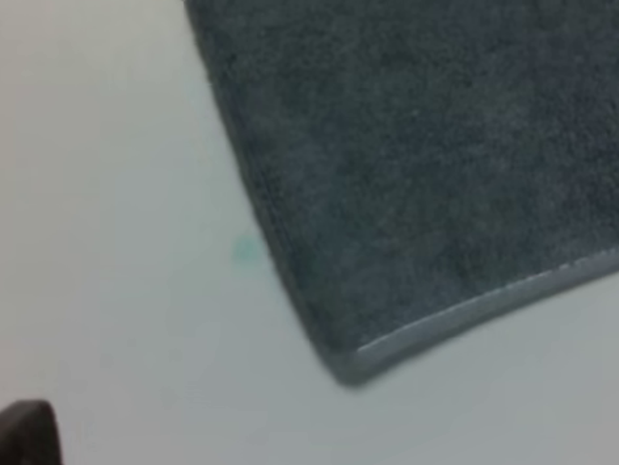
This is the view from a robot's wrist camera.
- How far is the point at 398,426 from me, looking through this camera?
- Maybe 0.256 m.
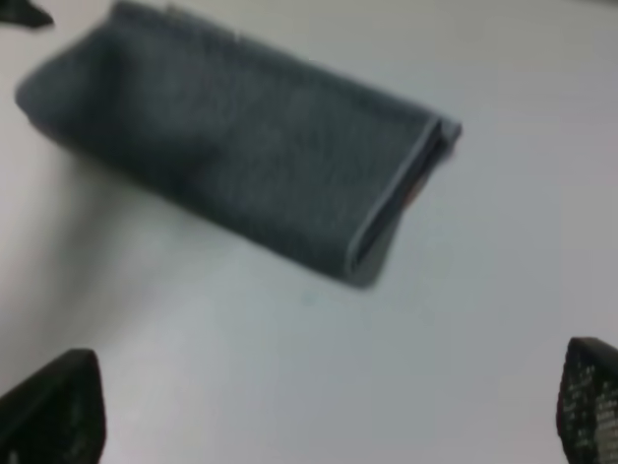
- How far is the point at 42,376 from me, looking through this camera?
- Maybe 0.094 m.
